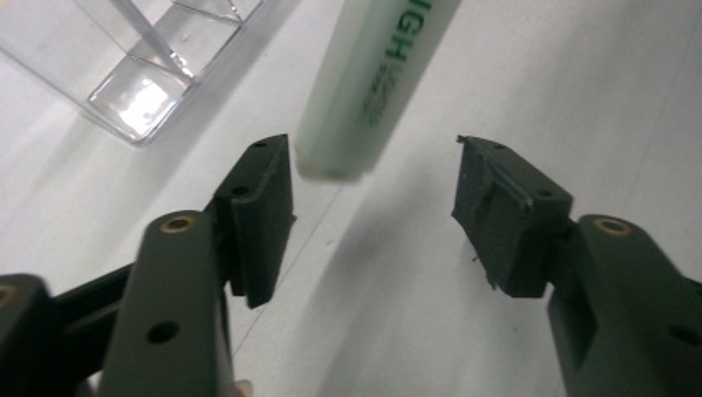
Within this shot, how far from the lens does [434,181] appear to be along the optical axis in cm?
13.9

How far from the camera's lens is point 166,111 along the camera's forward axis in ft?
0.589

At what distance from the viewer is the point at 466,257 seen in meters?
0.125

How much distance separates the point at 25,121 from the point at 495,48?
251 millimetres

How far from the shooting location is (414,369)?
0.114 m

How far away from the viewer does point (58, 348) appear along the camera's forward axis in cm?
6.5

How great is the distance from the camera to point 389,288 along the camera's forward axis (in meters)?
0.126

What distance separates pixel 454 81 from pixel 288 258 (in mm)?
102

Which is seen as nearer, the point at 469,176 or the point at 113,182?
the point at 469,176

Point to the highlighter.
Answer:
(376,78)

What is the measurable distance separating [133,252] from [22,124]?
121 mm

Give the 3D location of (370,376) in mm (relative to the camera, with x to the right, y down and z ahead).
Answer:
(6, 58, 116)

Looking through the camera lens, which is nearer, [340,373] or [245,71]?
[340,373]

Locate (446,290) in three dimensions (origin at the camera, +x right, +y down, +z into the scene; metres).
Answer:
(0.032, 0.031, 0.122)

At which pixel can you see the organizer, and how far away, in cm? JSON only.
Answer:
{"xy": [141, 57], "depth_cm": 20.0}

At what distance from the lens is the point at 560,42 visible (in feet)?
0.503

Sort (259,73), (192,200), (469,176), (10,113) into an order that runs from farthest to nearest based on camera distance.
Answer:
(10,113), (259,73), (192,200), (469,176)

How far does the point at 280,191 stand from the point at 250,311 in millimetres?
58

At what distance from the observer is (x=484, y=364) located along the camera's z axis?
111 millimetres
